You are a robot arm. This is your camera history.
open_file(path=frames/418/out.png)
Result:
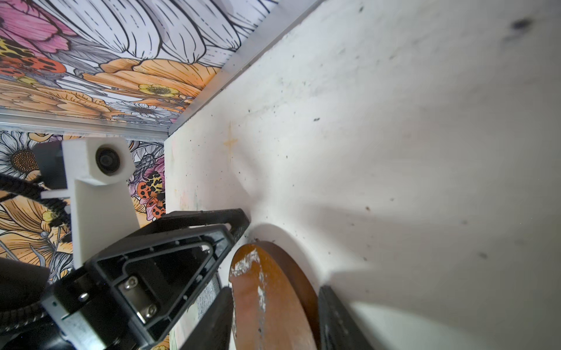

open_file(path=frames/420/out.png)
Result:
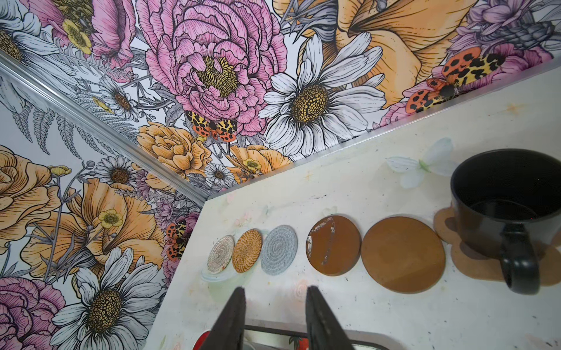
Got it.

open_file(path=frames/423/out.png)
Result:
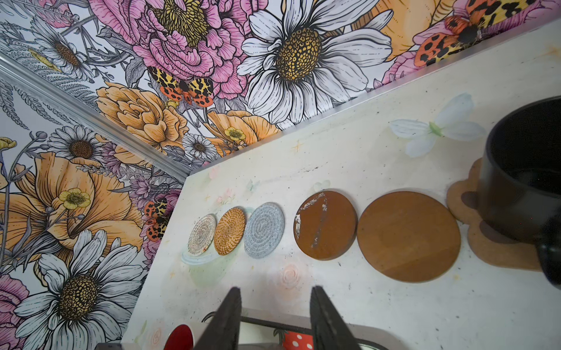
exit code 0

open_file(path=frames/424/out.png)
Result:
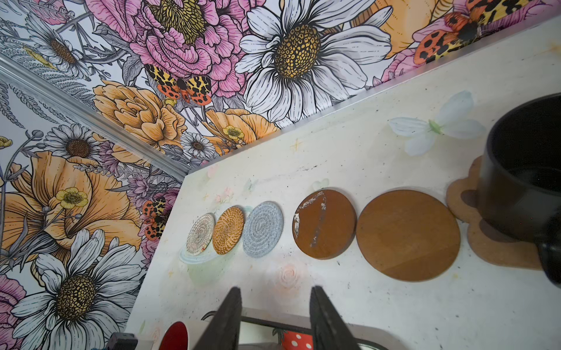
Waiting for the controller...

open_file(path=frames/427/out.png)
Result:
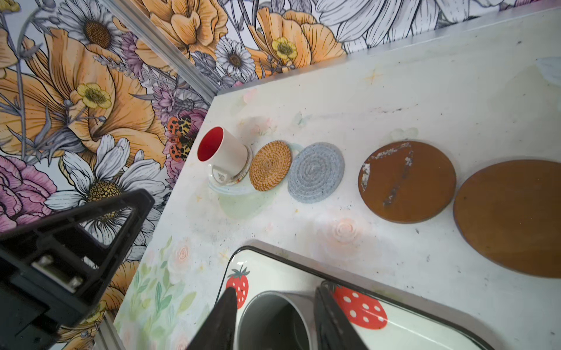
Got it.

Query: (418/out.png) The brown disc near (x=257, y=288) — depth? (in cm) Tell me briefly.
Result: About 13.0 cm from the camera.
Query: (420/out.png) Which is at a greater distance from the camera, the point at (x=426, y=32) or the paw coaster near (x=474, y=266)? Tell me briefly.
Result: The point at (x=426, y=32) sits farther back.
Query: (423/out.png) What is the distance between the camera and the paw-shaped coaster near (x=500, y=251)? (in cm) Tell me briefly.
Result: 19.7 cm, roughly.
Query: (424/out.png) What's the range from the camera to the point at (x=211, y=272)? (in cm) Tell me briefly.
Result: Roughly 44.3 cm from the viewpoint.
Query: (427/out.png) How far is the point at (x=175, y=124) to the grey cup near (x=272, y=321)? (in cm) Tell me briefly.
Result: About 64.3 cm, straight-line.
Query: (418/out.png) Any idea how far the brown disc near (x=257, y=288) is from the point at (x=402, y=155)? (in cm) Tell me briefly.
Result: Approximately 11.1 cm.
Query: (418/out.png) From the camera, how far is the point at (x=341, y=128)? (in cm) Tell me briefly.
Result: That's 8.7 cm.
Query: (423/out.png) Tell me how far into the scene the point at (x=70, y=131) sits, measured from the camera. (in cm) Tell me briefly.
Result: Close to 59.3 cm.
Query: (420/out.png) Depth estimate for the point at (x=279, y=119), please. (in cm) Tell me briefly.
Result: Around 53.1 cm.
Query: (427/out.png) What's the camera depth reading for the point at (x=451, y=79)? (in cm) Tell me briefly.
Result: It's 28.7 cm away.
